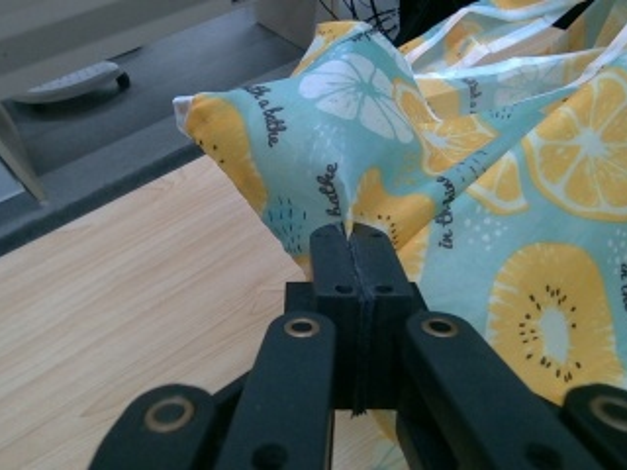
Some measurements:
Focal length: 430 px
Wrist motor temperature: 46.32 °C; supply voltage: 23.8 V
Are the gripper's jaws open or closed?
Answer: Closed, pinching the material
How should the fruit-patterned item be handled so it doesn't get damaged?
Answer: Lift gently, without yanking
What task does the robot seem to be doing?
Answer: It seems to be picking up or moving a piece of patterned fabric.
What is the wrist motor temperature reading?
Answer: The wrist motor temperature is 46.32 °C.
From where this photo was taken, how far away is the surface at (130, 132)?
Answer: 147.5 centimetres
